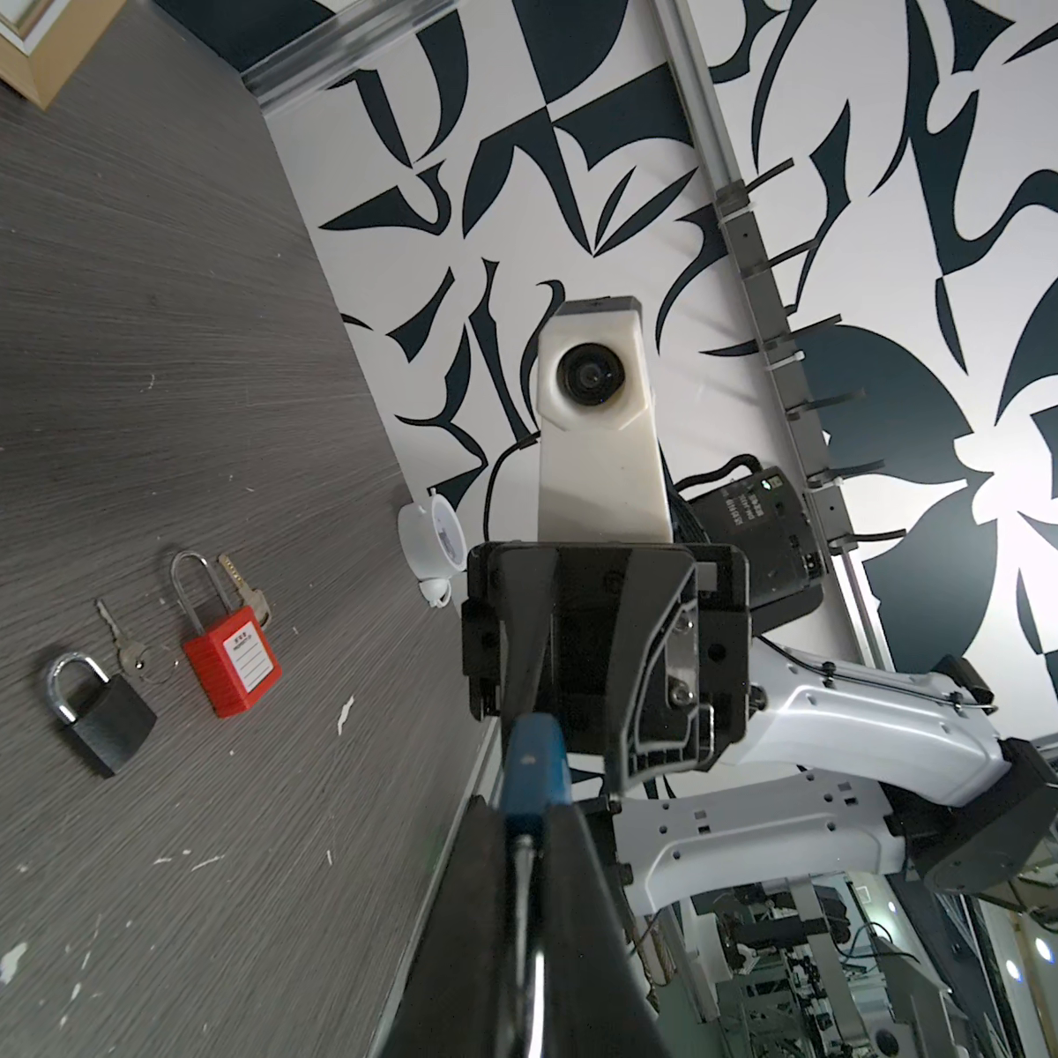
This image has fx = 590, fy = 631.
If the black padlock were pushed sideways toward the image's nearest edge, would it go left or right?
left

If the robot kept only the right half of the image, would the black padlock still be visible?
no

